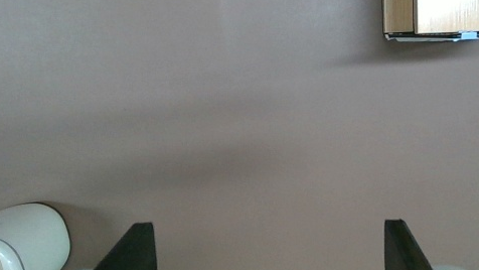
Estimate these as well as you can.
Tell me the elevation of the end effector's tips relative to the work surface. approximately 47 centimeters
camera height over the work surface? approximately 62 centimeters
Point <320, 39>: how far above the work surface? approximately 0 centimeters
